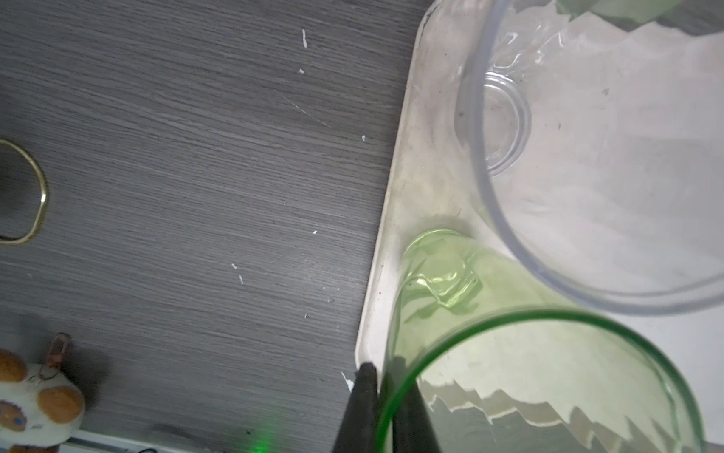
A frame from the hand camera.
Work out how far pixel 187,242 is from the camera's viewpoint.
~22.2 cm.
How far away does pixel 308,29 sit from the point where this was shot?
~17.6 cm.
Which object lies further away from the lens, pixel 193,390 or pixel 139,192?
Pixel 193,390.
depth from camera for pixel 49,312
~24.9 cm.
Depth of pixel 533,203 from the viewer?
~17.6 cm.
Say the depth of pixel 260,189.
~20.5 cm.
